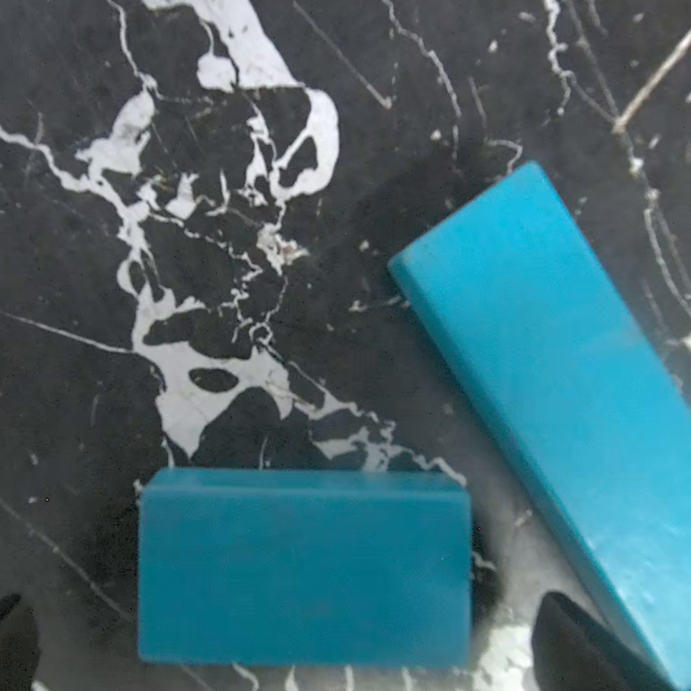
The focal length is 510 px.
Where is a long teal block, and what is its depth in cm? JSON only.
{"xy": [595, 418], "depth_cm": 8.9}
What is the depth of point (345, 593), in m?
0.091
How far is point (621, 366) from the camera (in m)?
0.089
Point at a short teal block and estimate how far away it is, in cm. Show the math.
Pixel: (305, 566)
Edge pixels: (138, 567), (471, 570)
Span in pixels = sqrt((471 - 138)^2 + (570 - 567)^2) = 333 px
Actual span ≈ 5.9 cm
Distance = focal length * actual span / span in pixels = 510 * 5.9 / 333 = 9.0 cm
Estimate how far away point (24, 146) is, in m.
0.104
